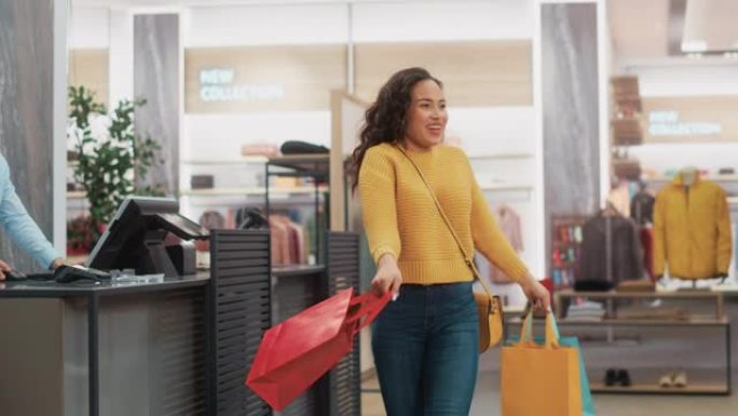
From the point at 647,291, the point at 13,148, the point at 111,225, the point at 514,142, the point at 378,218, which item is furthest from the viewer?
the point at 514,142

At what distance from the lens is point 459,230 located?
3.17 metres

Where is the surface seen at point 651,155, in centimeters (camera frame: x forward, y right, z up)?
(991, 239, 45)

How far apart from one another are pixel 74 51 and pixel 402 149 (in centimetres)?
868

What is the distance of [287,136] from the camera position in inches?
433

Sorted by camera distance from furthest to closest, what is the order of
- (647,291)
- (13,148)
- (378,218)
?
(647,291) → (13,148) → (378,218)

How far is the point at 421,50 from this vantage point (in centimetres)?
1077

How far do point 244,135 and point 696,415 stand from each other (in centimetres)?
532

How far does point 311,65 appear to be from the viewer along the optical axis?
10961 mm

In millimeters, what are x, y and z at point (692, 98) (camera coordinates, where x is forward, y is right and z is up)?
(9859, 2721, 918)

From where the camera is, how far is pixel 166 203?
4.34 metres

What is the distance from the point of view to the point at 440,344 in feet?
10.0

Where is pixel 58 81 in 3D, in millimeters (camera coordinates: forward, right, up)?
(6555, -1737, 707)

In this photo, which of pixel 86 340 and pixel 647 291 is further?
pixel 647 291

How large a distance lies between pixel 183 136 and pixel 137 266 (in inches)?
279

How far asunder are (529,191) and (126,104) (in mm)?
3638

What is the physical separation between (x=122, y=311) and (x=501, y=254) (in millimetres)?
1091

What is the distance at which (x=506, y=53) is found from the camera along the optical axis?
10.6 m

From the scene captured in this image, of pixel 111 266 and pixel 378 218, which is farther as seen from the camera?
pixel 111 266

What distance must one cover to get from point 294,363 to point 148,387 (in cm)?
94

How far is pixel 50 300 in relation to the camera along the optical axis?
3020mm

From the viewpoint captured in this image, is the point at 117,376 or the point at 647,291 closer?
the point at 117,376

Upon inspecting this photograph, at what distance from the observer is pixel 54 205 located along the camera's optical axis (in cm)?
648
